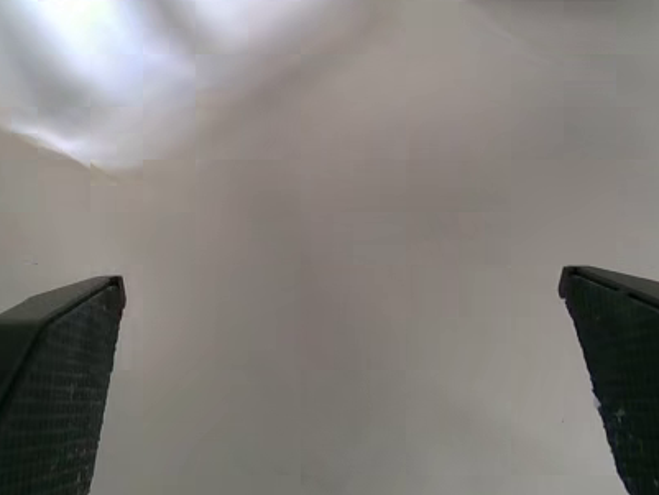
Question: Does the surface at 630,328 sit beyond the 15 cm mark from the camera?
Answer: nope

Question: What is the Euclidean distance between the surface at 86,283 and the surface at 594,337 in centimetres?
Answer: 7.5

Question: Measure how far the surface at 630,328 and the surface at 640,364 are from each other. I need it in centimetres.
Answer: 0.5

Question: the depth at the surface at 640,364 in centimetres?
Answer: 8.4

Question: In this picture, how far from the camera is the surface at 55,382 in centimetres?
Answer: 7.3

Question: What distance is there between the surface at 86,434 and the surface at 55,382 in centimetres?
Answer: 1.4

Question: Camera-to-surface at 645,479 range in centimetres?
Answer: 8.3

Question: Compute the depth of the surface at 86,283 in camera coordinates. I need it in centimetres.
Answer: 9.5

